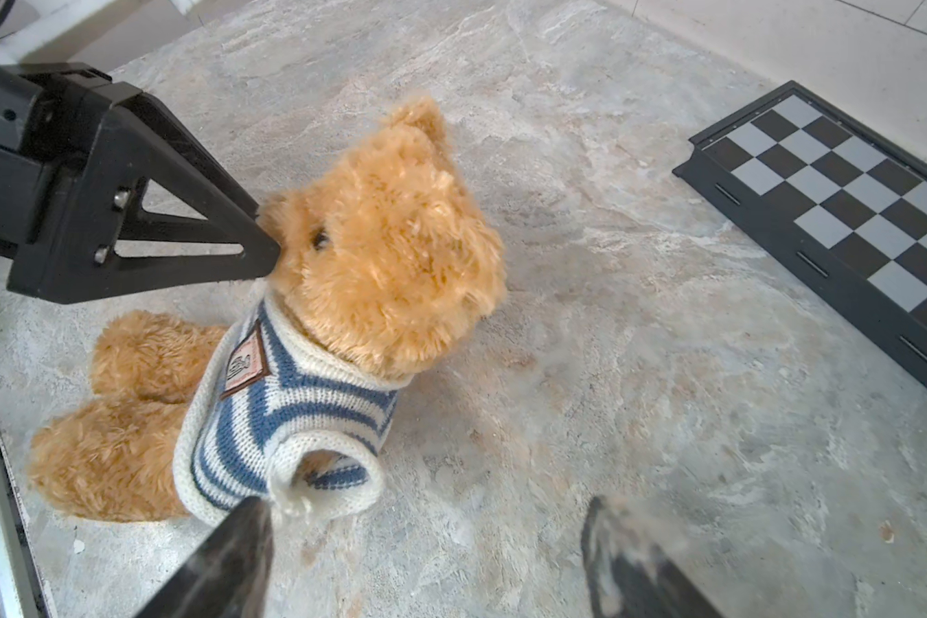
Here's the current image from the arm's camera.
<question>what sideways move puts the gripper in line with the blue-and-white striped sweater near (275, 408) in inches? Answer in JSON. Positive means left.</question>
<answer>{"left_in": 2.3}</answer>
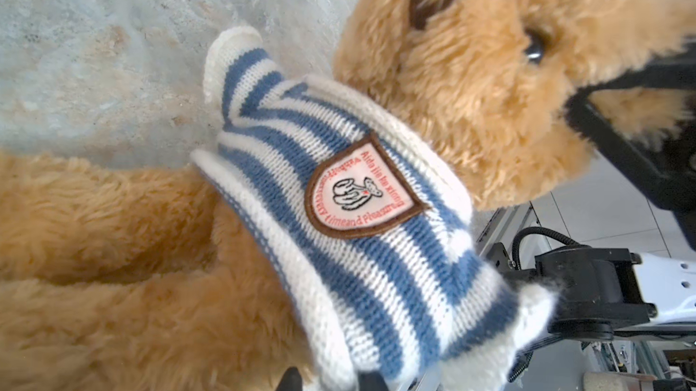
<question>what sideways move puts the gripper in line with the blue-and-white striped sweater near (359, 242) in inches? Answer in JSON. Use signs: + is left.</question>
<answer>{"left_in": -0.4}</answer>
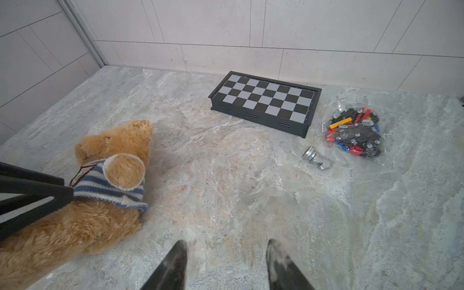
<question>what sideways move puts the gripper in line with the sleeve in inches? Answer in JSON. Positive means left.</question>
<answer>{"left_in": 5.3}</answer>
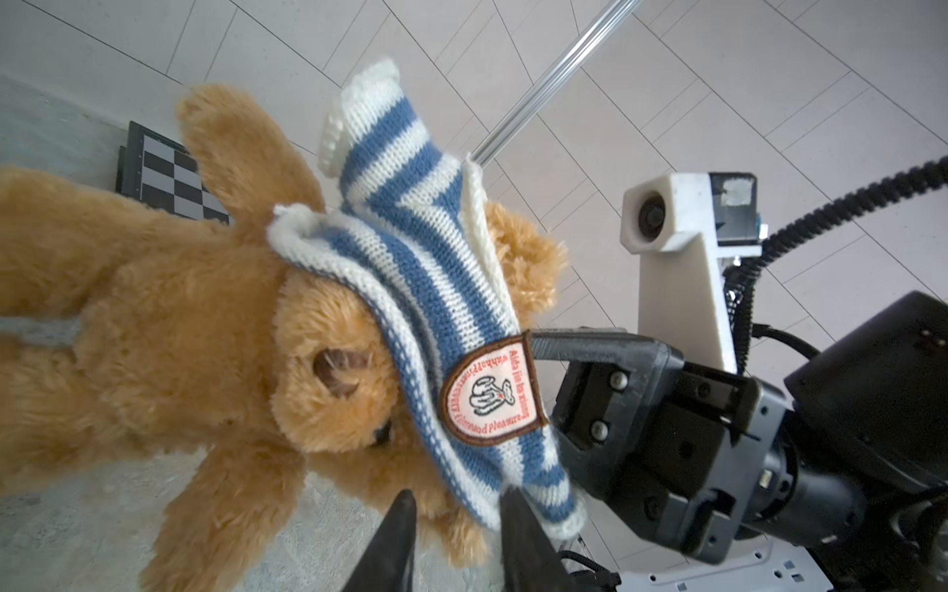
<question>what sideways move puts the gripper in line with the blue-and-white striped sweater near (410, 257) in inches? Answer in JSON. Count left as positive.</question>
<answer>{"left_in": 0.5}</answer>
